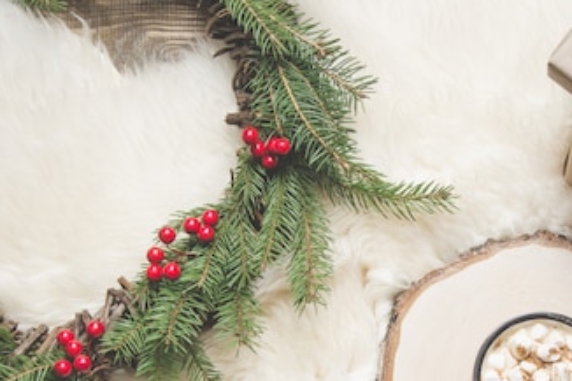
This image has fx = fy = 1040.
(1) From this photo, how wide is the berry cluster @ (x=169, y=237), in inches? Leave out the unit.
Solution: 1.3
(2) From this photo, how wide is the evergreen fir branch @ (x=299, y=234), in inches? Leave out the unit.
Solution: 1.8
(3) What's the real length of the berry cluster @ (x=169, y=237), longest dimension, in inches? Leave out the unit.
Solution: 2.6
